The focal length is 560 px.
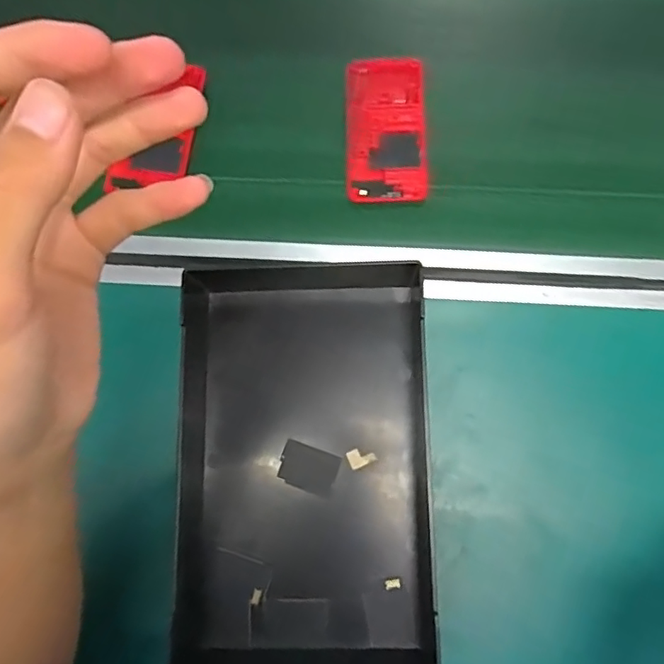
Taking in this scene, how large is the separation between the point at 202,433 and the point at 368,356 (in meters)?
0.131

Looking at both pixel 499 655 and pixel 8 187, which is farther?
pixel 499 655

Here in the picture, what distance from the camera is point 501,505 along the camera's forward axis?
1.287 ft

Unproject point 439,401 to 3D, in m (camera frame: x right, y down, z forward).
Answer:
(0.078, 0.050, 0.406)

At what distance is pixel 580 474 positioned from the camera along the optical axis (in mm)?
397

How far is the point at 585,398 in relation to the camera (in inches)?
16.05

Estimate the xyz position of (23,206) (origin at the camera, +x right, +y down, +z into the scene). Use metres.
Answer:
(-0.082, -0.033, 0.150)

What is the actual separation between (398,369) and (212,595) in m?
0.200

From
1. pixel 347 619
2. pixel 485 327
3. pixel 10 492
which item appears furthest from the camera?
pixel 485 327

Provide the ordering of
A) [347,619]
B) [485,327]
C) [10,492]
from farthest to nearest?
[485,327] > [347,619] > [10,492]

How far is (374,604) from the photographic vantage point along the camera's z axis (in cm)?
37.3

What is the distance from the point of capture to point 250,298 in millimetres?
404

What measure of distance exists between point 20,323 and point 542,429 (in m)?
0.349

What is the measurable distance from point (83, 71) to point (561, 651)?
422 mm

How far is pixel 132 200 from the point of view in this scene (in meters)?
0.223

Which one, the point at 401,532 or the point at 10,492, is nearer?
the point at 10,492

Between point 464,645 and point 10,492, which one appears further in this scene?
point 464,645

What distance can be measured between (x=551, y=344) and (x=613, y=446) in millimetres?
85

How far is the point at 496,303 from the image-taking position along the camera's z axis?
0.412 m

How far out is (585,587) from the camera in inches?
14.99

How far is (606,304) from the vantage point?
1.354 ft

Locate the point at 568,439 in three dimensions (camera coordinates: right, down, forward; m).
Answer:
(0.171, 0.077, 0.401)

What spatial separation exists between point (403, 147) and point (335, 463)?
24.8cm
